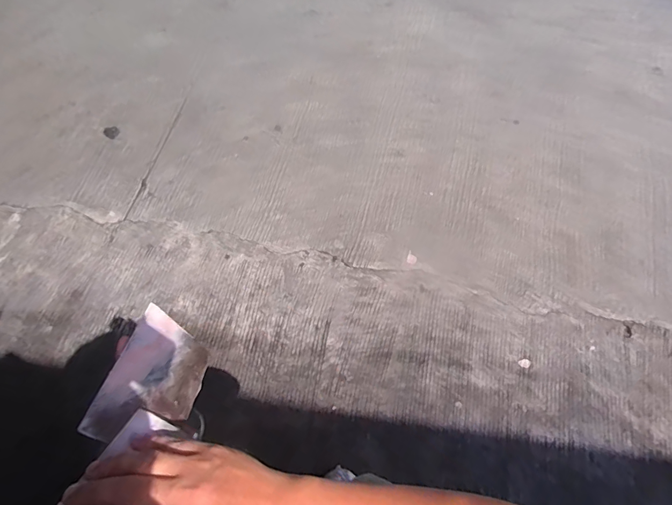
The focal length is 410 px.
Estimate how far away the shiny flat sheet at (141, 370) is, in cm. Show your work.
Endpoints: (162, 309), (88, 437)
True size ≈ 15.1 cm
Apparent size = √((162 - 88)² + (437 - 309)²) = 148 px
Distance from the camera = focal length × true size / apparent size = 410 × 15.1 / 148 = 41.8 cm
